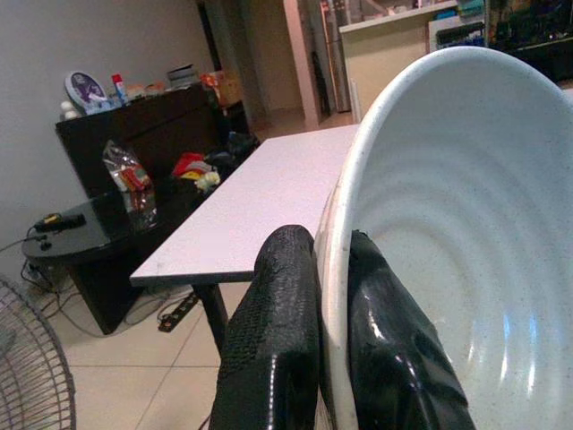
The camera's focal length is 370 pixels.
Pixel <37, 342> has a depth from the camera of 52.7 cm.
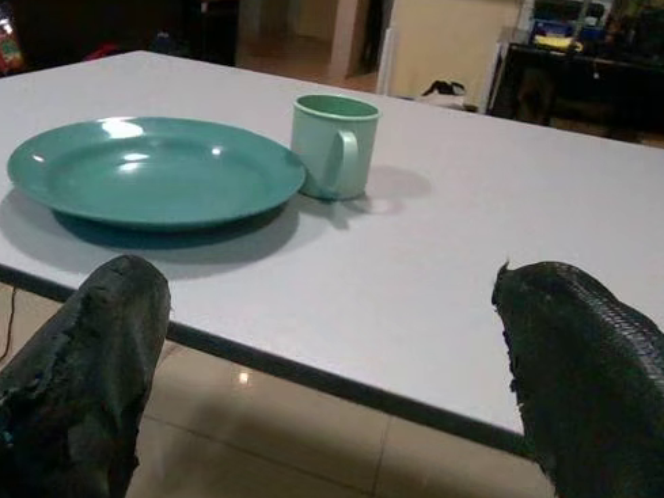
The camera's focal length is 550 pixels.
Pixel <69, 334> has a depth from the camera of 6.6 cm.
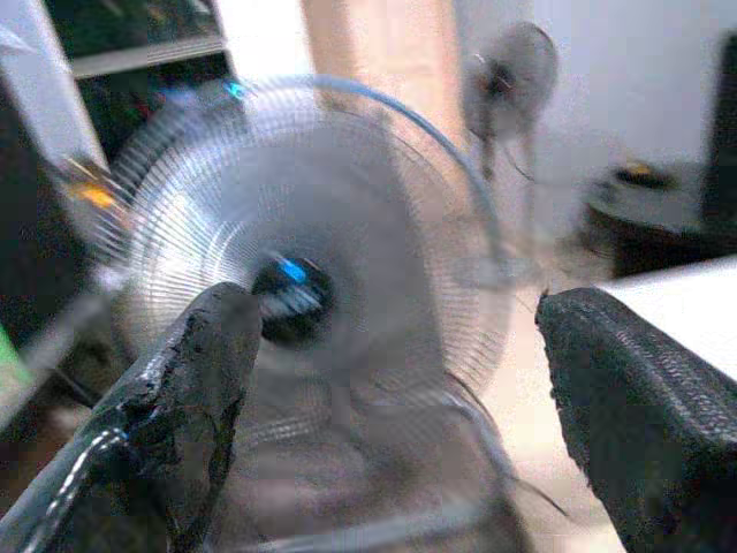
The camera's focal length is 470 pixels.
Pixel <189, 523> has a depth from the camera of 6.6 cm.
